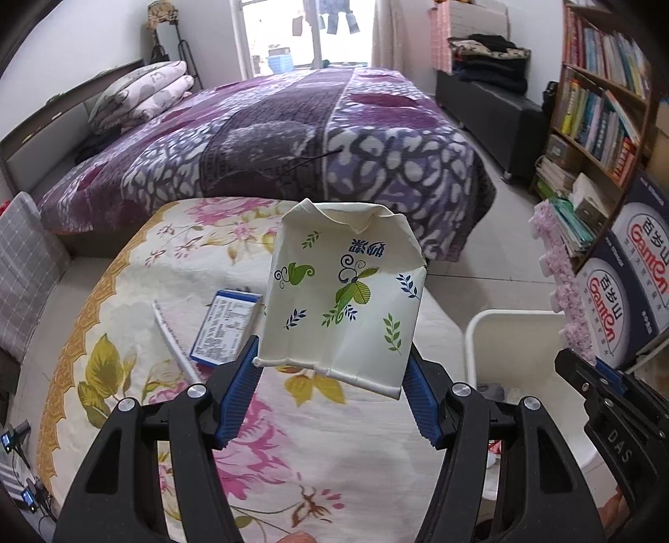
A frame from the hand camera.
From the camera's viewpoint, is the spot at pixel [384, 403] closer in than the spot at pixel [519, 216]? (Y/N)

Y

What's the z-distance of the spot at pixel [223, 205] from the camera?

The spot at pixel [223, 205] appears at a camera distance of 44.0 cm.

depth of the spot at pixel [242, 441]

The depth of the spot at pixel [242, 441] is 20.3 cm.

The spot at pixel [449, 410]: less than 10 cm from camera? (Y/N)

Y

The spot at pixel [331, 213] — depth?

From the lens, the spot at pixel [331, 213] is about 10.8 cm away.

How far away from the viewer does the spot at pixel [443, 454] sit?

From where the picture was taken, the spot at pixel [443, 454] is about 18.1 cm away.

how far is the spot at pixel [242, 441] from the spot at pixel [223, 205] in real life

The segment joining the spot at pixel [223, 205] and the spot at pixel [242, 441] has a length of 39.5 cm.

